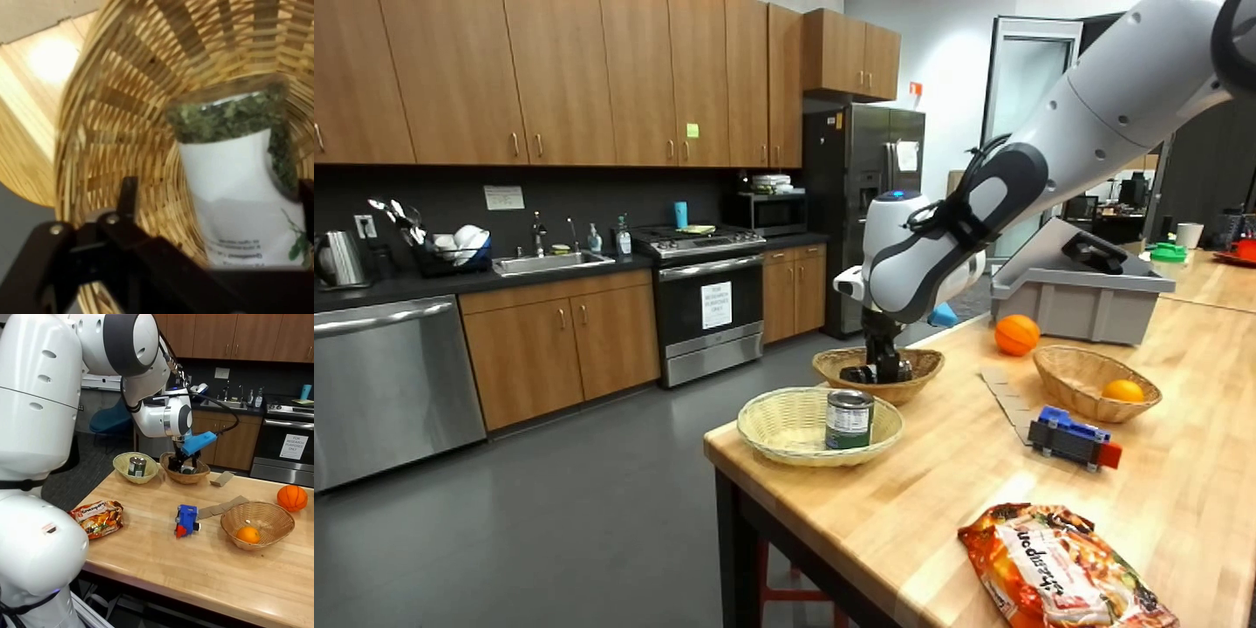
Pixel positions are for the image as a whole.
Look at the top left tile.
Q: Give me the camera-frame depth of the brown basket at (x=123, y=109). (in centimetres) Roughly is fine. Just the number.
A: 14
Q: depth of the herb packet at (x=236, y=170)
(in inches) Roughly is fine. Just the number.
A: 5
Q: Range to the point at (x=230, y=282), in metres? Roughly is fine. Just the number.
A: 0.09
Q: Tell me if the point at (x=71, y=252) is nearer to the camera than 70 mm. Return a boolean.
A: false
